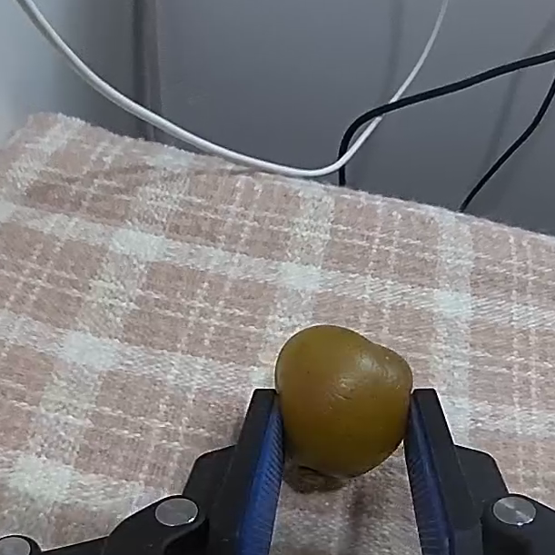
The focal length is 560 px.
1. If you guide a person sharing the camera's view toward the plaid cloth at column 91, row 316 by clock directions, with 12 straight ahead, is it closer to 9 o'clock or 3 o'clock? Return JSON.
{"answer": "9 o'clock"}
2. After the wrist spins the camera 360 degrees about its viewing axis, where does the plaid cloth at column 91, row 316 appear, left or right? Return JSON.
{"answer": "left"}
